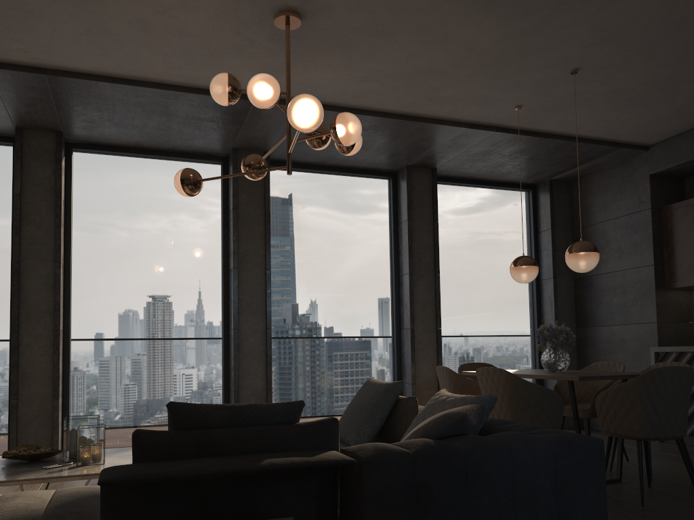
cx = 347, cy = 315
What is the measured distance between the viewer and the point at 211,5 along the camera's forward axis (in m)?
3.60

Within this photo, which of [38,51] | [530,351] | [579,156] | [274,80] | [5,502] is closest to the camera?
[5,502]

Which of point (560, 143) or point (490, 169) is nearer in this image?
point (560, 143)

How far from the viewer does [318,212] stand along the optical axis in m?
6.53

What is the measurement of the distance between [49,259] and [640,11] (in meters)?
4.98

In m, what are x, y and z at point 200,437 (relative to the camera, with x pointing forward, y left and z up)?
(2.18, 0.53, -0.45)

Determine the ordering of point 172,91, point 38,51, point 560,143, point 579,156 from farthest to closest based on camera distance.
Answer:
point 579,156, point 560,143, point 172,91, point 38,51

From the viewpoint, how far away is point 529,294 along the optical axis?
7409 millimetres

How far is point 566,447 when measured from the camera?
2446mm

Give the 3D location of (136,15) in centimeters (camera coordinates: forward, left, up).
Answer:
(369, 130, 185)

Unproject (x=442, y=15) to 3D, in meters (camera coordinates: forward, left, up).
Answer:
(3.75, -0.60, 1.88)

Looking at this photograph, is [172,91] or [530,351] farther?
[530,351]

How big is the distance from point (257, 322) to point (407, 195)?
85.9 inches

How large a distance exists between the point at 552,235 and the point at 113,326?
5052 mm

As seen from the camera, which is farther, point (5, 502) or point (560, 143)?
point (560, 143)

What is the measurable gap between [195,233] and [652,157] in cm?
479

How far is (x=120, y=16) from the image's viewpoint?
146 inches

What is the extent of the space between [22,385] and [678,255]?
638 centimetres

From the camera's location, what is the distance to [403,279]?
21.8ft

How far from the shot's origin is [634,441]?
19.9 feet

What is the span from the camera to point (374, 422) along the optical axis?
3.56 metres

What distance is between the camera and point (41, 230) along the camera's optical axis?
535cm

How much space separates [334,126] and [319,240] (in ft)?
10.2
